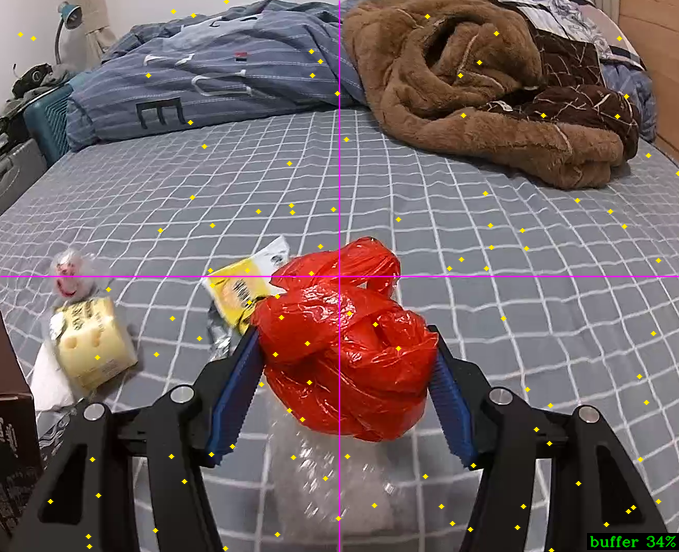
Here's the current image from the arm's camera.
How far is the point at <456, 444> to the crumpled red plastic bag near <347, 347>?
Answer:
0.045 m.
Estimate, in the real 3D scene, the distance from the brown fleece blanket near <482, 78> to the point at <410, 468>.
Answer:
0.620 m.
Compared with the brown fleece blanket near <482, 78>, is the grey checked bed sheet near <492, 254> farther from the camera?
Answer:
No.
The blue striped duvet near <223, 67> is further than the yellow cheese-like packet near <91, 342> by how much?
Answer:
0.416 m.
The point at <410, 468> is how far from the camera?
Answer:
0.178 m.
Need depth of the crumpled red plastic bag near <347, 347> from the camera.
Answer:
0.098 m.
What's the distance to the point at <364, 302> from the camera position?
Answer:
0.105 m.
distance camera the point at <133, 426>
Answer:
0.067 m.
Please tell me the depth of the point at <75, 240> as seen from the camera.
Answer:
0.388 m.
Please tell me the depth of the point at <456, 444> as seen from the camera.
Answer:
0.072 m.
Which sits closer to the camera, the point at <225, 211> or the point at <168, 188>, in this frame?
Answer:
The point at <225, 211>.
